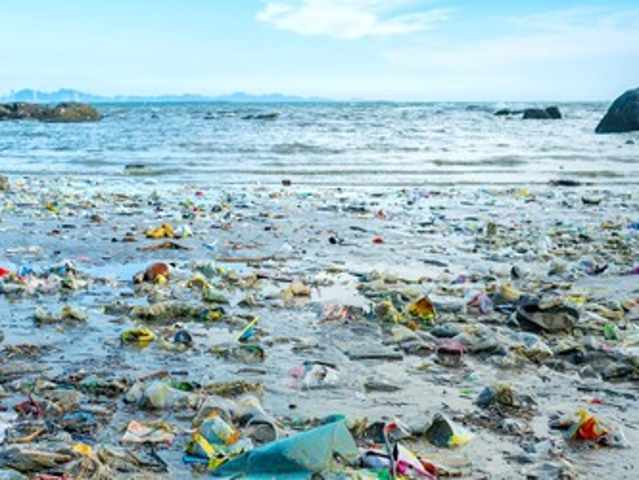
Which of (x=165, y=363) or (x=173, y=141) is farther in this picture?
(x=173, y=141)

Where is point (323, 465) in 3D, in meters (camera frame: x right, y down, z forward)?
(0.00, 0.83, 3.17)

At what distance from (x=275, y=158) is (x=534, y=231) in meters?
11.9

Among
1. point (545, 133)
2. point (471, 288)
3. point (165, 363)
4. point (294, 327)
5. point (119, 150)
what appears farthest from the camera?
point (545, 133)

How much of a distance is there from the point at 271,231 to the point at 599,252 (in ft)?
10.9

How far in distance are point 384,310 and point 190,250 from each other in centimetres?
296

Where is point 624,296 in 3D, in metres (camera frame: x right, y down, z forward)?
(2.24, 0.41, 6.71)

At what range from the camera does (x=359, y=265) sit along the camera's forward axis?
7598 millimetres

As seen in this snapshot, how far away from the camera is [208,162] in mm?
19958

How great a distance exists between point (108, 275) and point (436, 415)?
12.6 ft

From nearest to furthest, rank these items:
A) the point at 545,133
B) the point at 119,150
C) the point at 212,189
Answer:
the point at 212,189, the point at 119,150, the point at 545,133

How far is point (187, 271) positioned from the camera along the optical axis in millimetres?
7064

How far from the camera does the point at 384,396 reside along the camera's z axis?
14.0 feet

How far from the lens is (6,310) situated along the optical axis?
5.54 meters

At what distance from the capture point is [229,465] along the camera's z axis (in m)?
3.20

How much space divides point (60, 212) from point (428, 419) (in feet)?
25.2

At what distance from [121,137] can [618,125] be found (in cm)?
2075

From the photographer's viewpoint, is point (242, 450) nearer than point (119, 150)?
Yes

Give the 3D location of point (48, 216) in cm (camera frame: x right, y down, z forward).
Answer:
(-339, -29, 1013)

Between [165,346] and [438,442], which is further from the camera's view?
[165,346]

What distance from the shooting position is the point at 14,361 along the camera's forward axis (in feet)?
14.5

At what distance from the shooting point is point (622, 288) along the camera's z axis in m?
6.97

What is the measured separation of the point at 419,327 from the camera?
5.54 metres
